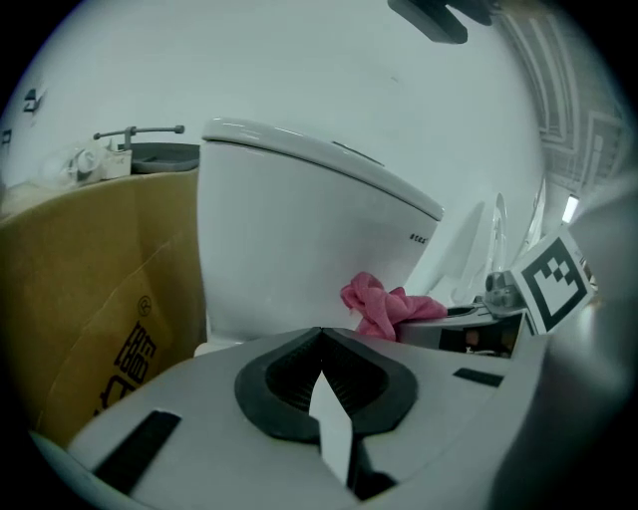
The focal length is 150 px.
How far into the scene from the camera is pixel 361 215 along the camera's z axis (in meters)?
0.177

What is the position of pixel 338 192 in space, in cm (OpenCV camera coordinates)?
(2.0, -6.8, 15.8)

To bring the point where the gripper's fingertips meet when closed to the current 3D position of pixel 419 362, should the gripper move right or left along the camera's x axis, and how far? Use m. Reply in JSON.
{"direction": "right", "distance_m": 0.039}

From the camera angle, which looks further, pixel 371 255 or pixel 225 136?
pixel 371 255

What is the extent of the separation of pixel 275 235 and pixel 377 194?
0.425 feet

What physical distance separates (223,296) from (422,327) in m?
0.244

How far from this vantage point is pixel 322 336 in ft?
0.320

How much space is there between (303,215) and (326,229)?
0.106ft

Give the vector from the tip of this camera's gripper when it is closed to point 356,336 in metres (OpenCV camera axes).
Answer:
(0.016, 0.001, -0.018)

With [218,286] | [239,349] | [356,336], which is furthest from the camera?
[218,286]

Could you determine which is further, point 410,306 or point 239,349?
point 410,306

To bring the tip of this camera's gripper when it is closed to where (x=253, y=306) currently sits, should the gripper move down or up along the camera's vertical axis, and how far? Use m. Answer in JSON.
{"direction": "down", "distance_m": 0.024}

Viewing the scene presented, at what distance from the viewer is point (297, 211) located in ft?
0.520

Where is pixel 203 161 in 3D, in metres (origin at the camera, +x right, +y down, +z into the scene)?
(-0.116, -0.093, 0.114)

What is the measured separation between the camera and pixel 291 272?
0.639ft

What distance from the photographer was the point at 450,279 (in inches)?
24.30

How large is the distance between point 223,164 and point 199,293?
0.406 meters

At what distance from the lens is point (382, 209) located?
0.588 feet

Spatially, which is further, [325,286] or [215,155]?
[325,286]

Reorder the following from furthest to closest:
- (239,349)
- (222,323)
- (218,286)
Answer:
(222,323), (218,286), (239,349)

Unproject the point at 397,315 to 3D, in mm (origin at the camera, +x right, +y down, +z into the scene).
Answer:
(74, 59, 132)

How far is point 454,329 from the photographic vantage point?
3.67 inches

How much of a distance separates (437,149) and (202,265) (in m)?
0.667

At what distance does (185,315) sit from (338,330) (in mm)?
398

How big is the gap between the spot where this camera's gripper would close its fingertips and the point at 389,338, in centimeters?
5.9

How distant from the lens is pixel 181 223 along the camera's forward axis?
23.7 centimetres

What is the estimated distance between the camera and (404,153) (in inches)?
13.71
